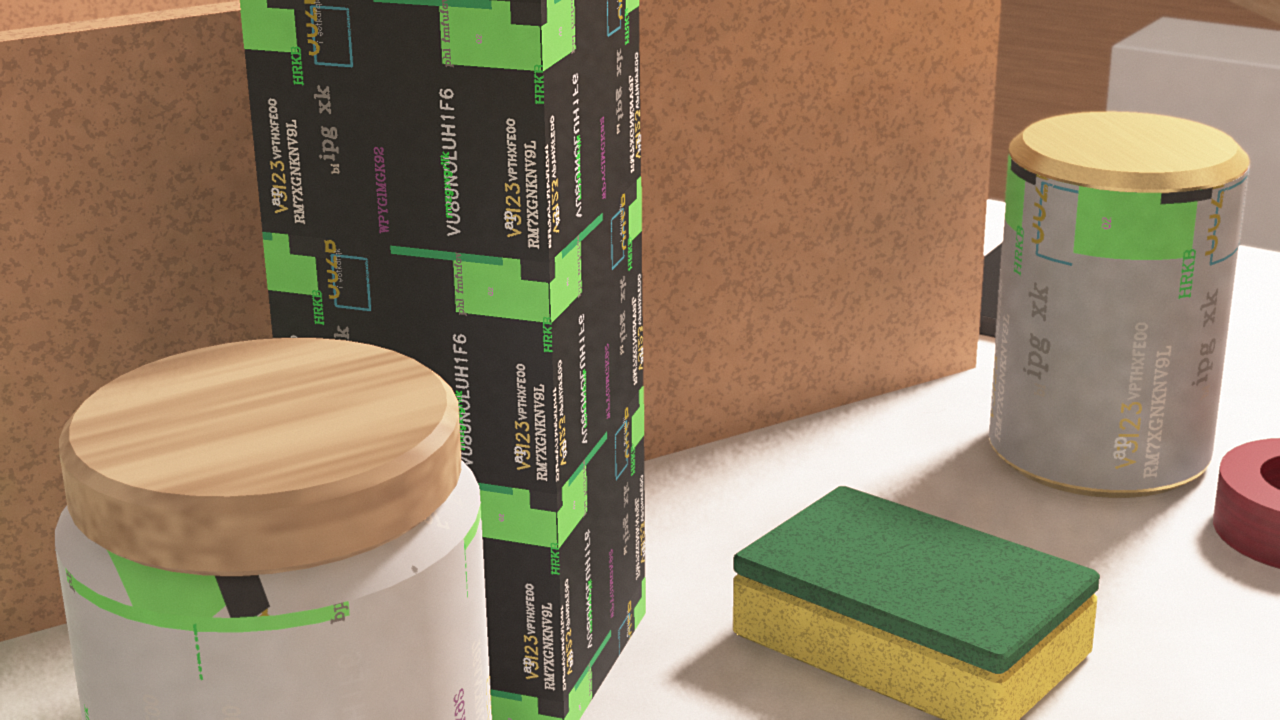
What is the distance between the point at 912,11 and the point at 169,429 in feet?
1.20

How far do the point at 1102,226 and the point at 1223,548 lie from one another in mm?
106

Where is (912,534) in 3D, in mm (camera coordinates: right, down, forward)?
(77, 49, 525)

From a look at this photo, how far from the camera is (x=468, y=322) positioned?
0.44 meters

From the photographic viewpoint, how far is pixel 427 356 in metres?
0.45

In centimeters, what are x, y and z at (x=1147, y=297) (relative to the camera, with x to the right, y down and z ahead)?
(15.5, -1.9, 56.8)

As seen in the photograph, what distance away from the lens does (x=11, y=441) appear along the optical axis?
1.671 ft

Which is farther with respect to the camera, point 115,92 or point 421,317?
point 115,92

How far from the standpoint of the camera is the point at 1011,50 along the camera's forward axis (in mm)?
4243

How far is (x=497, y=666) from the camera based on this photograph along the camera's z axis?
47.6cm

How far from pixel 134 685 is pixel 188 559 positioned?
2.8cm

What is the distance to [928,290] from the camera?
67.0 centimetres

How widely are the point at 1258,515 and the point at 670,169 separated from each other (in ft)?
0.69

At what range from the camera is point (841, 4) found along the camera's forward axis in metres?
0.61

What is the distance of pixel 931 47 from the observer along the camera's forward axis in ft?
2.07

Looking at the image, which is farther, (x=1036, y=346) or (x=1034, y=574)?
(x=1036, y=346)

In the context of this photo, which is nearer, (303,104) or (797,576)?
(303,104)

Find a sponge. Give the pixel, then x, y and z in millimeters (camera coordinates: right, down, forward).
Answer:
[916, 606], at (73, 65, 489)
